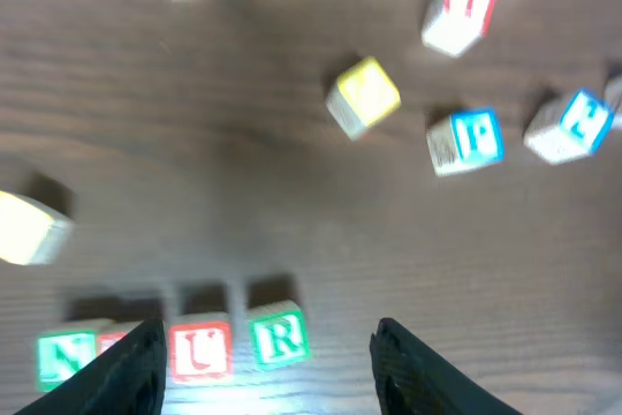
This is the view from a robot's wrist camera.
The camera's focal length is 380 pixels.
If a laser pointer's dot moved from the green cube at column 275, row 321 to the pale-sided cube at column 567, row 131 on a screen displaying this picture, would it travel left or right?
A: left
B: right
B

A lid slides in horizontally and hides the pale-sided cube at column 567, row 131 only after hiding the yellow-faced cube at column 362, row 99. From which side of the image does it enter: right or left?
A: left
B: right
A

